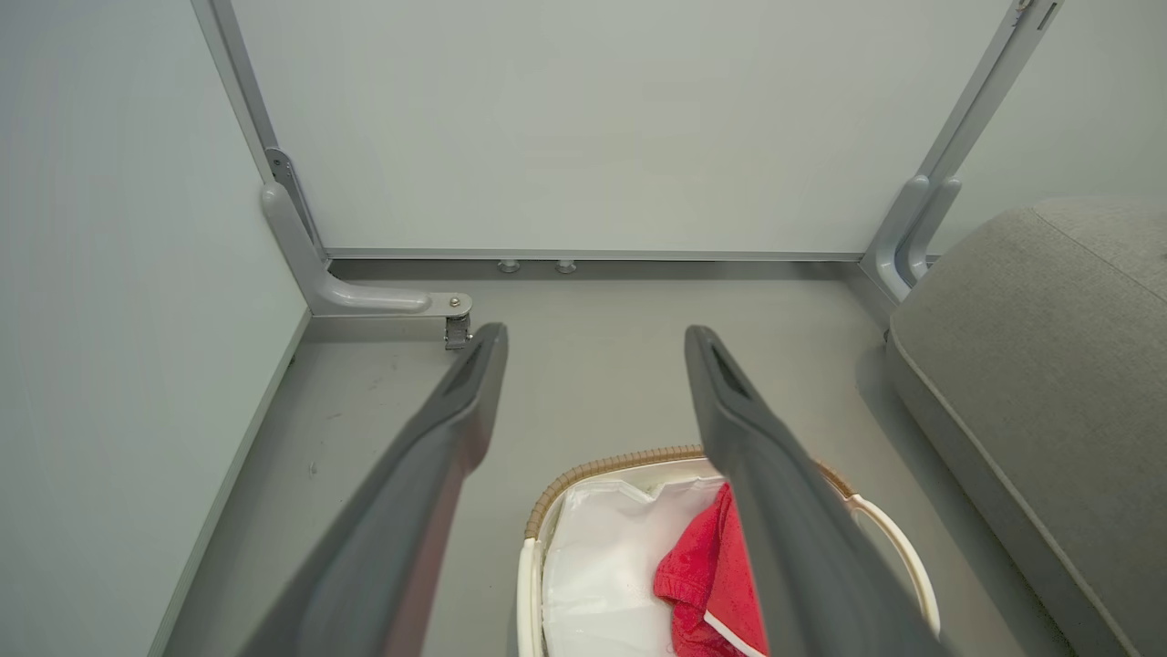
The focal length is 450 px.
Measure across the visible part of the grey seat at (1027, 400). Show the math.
True size ≈ 40.0 cm
Endpoints: (1027, 207), (1027, 578)
Apparent size = 578 − 207 = 371 px
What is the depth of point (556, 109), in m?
0.575
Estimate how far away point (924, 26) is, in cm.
55.7
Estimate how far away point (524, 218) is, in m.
0.681
